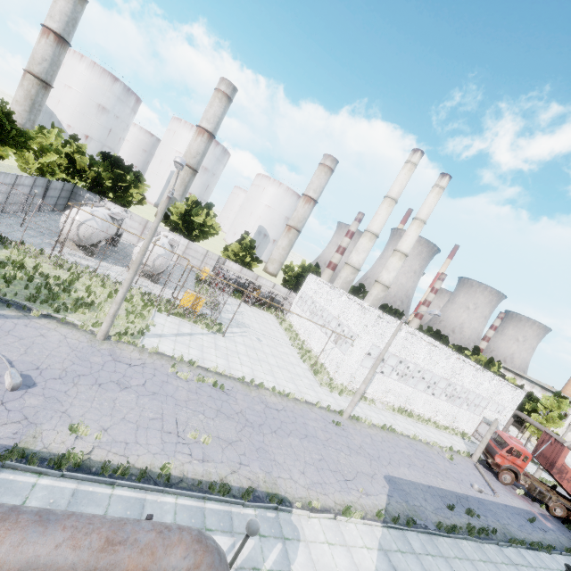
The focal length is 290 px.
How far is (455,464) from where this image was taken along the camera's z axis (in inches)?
964

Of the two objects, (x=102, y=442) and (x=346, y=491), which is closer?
(x=102, y=442)

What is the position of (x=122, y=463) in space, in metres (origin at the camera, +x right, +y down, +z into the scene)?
(-5.54, 6.06, 9.72)

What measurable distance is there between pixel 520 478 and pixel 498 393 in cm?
1168

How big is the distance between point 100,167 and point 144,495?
40617 mm

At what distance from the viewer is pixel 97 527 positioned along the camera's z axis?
3041mm

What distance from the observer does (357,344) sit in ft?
90.7

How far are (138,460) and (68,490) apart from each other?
7.26 ft

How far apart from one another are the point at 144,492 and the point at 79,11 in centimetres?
10228

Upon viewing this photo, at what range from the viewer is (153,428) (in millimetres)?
11750

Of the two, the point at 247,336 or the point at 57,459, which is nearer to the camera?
the point at 57,459

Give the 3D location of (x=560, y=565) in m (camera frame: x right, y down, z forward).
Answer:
(17.34, 17.62, 17.98)

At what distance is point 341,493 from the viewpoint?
1383cm

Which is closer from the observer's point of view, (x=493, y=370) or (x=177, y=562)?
(x=177, y=562)

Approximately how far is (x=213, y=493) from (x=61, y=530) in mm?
9089

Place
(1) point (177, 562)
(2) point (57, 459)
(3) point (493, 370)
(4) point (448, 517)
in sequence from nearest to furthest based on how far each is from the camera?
(1) point (177, 562) < (2) point (57, 459) < (4) point (448, 517) < (3) point (493, 370)

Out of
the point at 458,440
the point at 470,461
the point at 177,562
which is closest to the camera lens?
the point at 177,562

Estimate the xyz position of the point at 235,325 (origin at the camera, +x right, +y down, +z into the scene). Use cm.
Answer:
(-513, 404, 2908)

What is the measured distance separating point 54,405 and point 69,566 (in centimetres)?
1008

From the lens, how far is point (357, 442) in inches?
763

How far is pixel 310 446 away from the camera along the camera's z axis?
16.1 m

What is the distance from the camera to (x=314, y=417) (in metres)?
19.5

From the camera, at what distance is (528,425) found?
38.3 m
